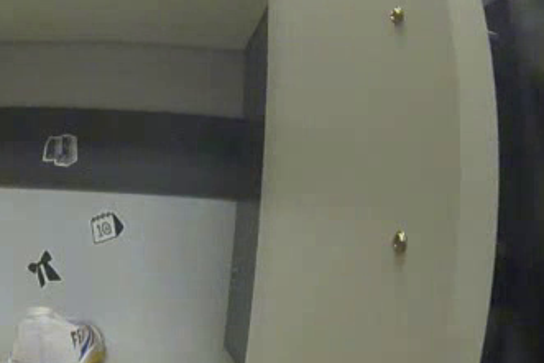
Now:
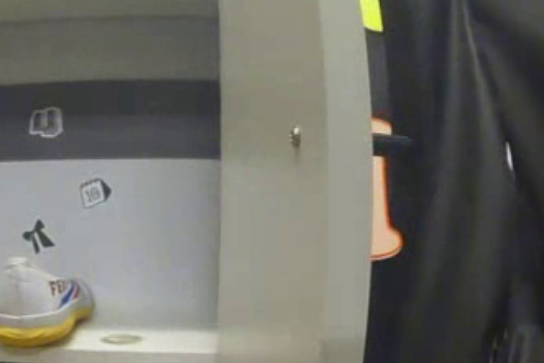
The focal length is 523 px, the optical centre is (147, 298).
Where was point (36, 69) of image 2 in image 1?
[55, 93]
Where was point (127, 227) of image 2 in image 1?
[137, 266]
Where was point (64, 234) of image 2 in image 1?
[71, 268]
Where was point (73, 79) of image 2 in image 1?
[92, 106]
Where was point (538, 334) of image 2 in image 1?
out of view
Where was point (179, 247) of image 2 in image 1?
[190, 288]
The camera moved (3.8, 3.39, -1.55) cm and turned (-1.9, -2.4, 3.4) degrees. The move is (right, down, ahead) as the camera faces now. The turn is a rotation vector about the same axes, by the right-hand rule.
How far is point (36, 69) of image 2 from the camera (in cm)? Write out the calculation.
In image 1: (55, 93)
Lens distortion: too large to triangulate
Depth by eye ≈ 63.8 cm
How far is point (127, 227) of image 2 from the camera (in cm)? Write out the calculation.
In image 1: (137, 266)
Lens distortion: too large to triangulate
Depth by eye ≈ 67.1 cm
